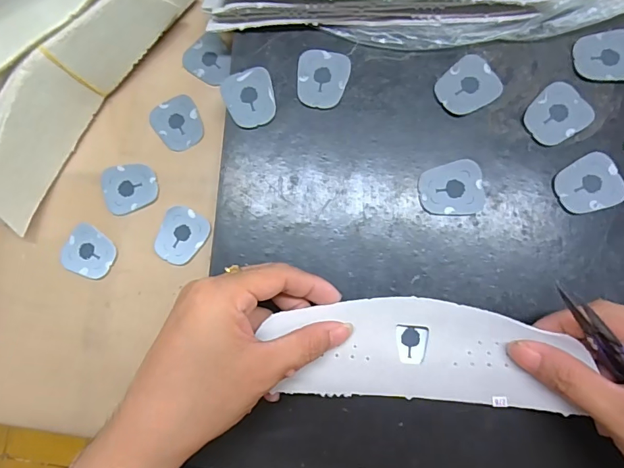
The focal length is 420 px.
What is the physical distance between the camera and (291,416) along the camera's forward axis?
0.251m

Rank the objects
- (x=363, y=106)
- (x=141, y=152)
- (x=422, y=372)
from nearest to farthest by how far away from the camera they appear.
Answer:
(x=422, y=372)
(x=363, y=106)
(x=141, y=152)

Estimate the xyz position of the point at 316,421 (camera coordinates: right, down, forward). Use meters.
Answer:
(0.003, 0.112, 0.252)

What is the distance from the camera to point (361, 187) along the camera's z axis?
0.269 meters

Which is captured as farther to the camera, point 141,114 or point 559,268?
point 141,114

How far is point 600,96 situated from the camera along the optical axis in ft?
0.868

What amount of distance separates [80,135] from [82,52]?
5.8 cm

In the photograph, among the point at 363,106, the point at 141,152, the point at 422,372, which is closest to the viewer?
the point at 422,372

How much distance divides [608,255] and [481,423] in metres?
0.125

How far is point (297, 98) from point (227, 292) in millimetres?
141

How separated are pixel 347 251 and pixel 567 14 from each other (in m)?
0.200

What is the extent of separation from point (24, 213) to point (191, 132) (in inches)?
4.92

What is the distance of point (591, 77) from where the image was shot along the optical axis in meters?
0.265

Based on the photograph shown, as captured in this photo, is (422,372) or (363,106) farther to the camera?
(363,106)

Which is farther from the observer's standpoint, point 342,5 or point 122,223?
point 122,223

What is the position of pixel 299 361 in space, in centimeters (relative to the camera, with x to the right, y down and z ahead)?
(-0.7, 6.6, 21.7)

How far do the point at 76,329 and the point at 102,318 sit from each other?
0.019 meters

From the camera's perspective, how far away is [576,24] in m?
0.263

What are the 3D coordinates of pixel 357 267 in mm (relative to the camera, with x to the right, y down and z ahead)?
(28, 21, 262)

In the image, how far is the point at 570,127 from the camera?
262 mm

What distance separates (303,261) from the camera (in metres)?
0.265

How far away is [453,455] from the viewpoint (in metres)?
0.245

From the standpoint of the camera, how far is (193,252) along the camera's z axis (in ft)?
0.956
